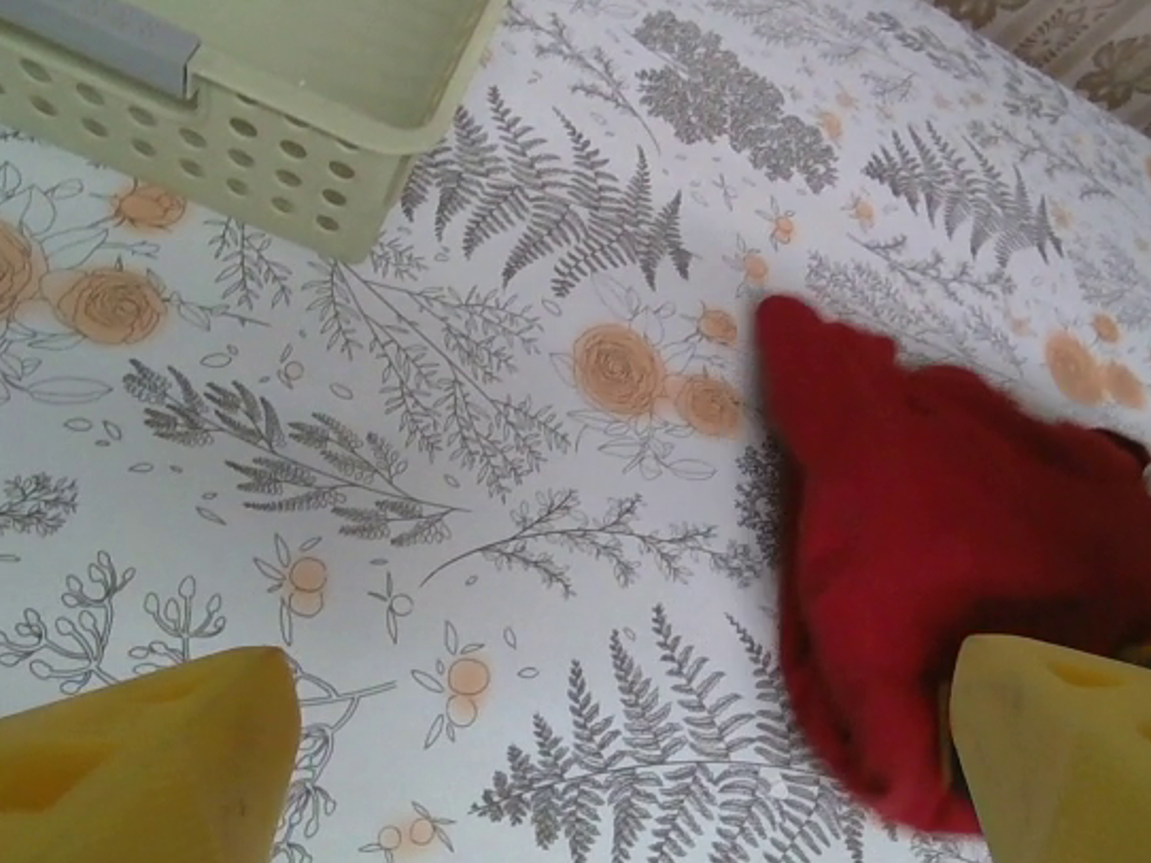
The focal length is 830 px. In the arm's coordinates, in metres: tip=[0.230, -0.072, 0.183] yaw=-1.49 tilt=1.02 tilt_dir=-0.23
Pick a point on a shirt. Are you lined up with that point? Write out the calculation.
Shirt: pixel (941, 523)
Spot straight below the gripper: (351, 766)
Offset right in the picture ≈ 0.199 m
Offset up in the picture ≈ 0.083 m
Picture right, in the arm's axes = (cos(yaw), sin(yaw)) = (cos(-1.49), sin(-1.49)) = (0.081, -0.997)
Picture up, in the arm's axes = (-sin(yaw), cos(yaw)) = (0.997, 0.081)
Move = offset right × picture right + offset up × picture up = 0.199 × (0.081, -0.997) + 0.083 × (0.997, 0.081) = (0.099, -0.192) m
Goal = tip + move = (0.230, -0.072) + (0.099, -0.192) = (0.329, -0.264) m
Length of the move = √(0.099² + (-0.192)²) = 0.216 m
Lined up (within 0.02 m)? 0.216 ≥ 0.02, so no
